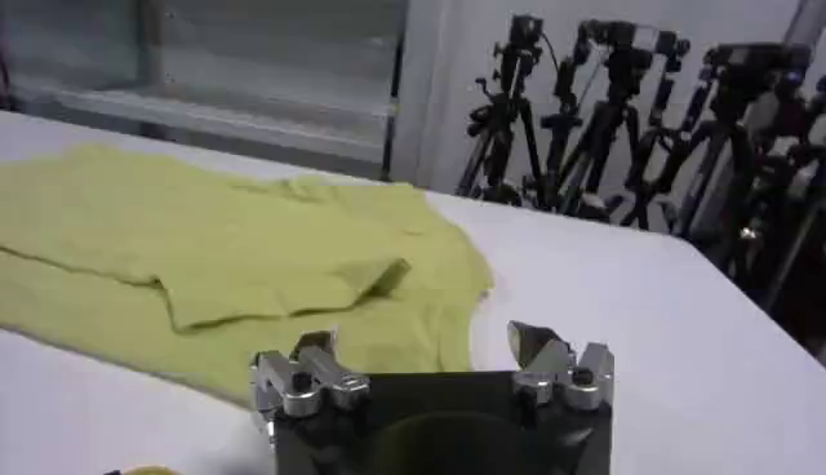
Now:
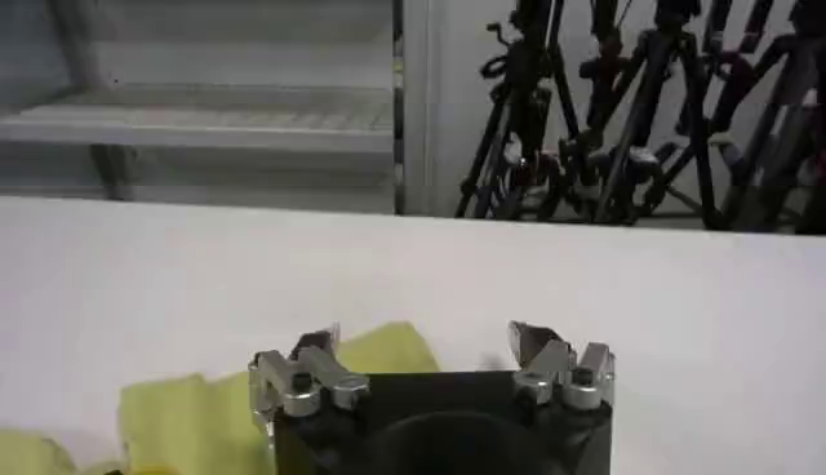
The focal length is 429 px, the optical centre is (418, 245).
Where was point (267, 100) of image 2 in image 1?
[292, 112]
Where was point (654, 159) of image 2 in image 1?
[603, 205]
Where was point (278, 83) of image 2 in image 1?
[304, 101]
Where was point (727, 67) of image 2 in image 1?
[669, 141]
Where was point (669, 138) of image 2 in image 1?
[618, 191]
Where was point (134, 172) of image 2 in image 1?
hidden
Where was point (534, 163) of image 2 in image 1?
[497, 189]
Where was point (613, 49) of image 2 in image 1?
[570, 110]
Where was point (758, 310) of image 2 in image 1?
[562, 249]
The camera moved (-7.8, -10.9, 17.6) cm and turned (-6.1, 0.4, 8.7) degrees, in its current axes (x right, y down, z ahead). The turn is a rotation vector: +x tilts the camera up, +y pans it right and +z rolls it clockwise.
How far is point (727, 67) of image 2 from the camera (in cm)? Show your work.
In image 1: (669, 141)
Lens distortion: small
Corrected for the turn = (669, 141) rotated by (6.1, -0.4, -8.7) degrees = (652, 53)
Parallax in x = 652 - 727 = -75 px
Pixels from centre = 652 - 418 = 234 px
Depth = (focal length * move right - pixels from centre * move ahead) / parallax = (429 * (-7.8) - 234 * 17.6) / (-75) = (-3346.2 - 4118.4) / (-75) = -7464.6 / (-75) = 99.5 cm
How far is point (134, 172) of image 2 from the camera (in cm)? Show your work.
In image 1: hidden, so can't triangulate
Depth by eye: about 128.5 cm
